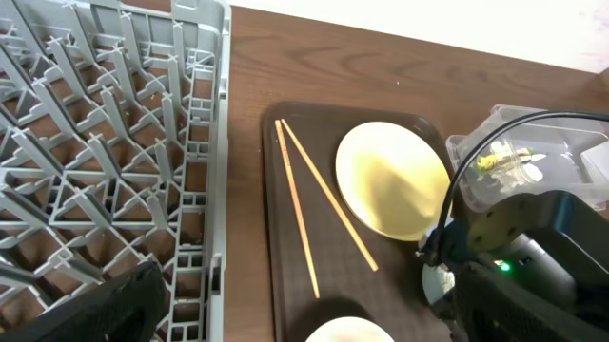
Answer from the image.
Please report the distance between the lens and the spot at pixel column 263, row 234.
14.5 in
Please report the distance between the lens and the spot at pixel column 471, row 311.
3.5 in
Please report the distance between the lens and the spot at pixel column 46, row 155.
11.6 in
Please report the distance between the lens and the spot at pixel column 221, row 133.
11.7 in
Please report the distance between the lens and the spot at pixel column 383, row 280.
15.1 in
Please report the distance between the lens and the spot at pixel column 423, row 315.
14.8 in
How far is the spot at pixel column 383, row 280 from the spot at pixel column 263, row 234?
6.3 in
